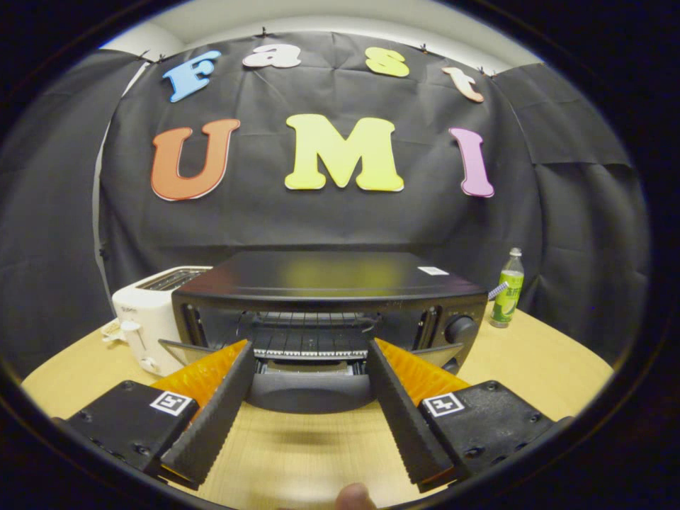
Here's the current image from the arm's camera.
- I need the depth offset of the spot at x=484, y=176 relative to the white slot toaster at x=150, y=319, please. Answer in millimeters.
- 451mm
- The black toaster oven at x=330, y=280 is how far from the camera? Answer in millimeters.
- 236mm
- Between the white slot toaster at x=150, y=319 and the control knob at x=461, y=329, how far is it? Answer in millimeters.
- 343mm
- So how far away from us is the control knob at x=461, y=329 in this picture? Answer in millimeters.
- 190mm
- Where along the depth axis is the spot at x=311, y=125, counting from the camera? Answer in millimeters.
- 572mm
- 400mm: is the spot at x=163, y=359 farther than that from the camera? (yes/no)
- no
- Report the point-to-point distance between the spot at x=126, y=308 and the black toaster oven at x=330, y=280. Answer in millimeters.
- 263mm
- From the camera, how far is the spot at x=393, y=128? Answer in millimeters.
- 613mm
